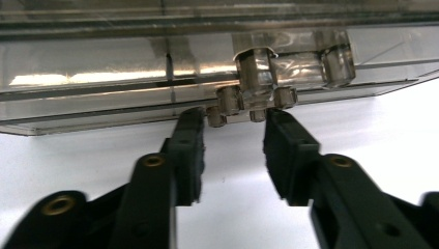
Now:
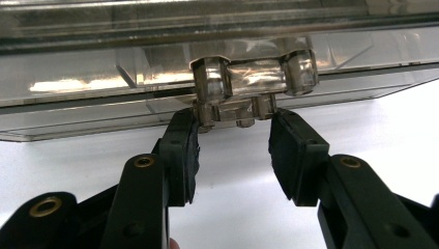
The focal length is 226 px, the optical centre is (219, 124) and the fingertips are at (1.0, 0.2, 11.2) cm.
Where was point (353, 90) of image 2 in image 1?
[361, 87]
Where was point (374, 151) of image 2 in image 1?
[372, 147]
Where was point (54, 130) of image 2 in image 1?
[63, 123]
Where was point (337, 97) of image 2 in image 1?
[341, 93]
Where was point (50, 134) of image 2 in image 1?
[58, 128]
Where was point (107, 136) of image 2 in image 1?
[117, 130]
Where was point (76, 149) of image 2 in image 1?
[85, 144]
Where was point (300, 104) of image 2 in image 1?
[309, 100]
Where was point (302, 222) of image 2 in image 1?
[295, 222]
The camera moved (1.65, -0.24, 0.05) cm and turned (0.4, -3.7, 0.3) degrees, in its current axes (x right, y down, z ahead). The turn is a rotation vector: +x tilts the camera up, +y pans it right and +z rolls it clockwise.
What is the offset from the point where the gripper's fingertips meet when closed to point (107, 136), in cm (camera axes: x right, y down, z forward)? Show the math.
In image 1: (117, 130)
Lens distortion: small
Corrected for the turn = (117, 130) rotated by (-0.4, 3.7, -0.3) degrees = (134, 132)
Disparity in x = 134 - 107 = 27 px
Pixels from centre = 134 - 219 = -85 px
Depth = (focal length × move right - pixels from centre × move ahead) / disparity = (226 × 1.65 - (-85) × 0.05) / 27 = (372.9 - (-4.25)) / 27 = 377.15 / 27 = 14.0 cm
Right of the camera = (x - centre x) × depth / focal length = (107 - 219) × 14.0 / 226 = -6.9 cm
Down from the camera = (y - centre y) × depth / focal length = (136 - 124) × 14.0 / 226 = 0.7 cm
From the fingertips = (right, down, depth) - fingertips = (-6.9, 0.7, 14.0) - (1.0, 0.2, 11.2) = (-7.9, 0.5, 2.8) cm
If I closed now, would that point be between the fingertips? no
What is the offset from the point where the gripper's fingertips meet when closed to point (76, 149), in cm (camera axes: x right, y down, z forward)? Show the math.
In image 1: (85, 144)
Lens distortion: small
Corrected for the turn = (85, 144) rotated by (-0.4, 3.7, -0.3) degrees = (104, 146)
Disparity in x = 104 - 76 = 28 px
Pixels from centre = 104 - 219 = -115 px
Depth = (focal length × move right - pixels from centre × move ahead) / disparity = (226 × 1.65 - (-115) × 0.05) / 28 = (372.9 - (-5.75)) / 28 = 378.65 / 28 = 13.5 cm
Right of the camera ≈ -8.7 cm
Down from the camera ≈ 1.5 cm
From the fingertips = (right, down, depth) - fingertips = (-8.7, 1.5, 13.5) - (1.0, 0.2, 11.2) = (-9.7, 1.3, 2.3) cm
If I closed now, would that point be between the fingertips? no
